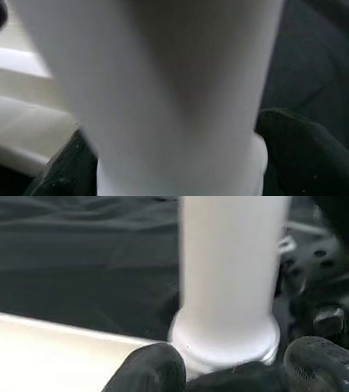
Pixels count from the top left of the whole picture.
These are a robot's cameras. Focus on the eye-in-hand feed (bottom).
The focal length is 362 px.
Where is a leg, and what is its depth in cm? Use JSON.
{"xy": [232, 238], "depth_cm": 14.1}
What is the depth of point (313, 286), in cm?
16.2
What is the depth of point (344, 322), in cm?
15.9
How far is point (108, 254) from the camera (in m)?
0.38
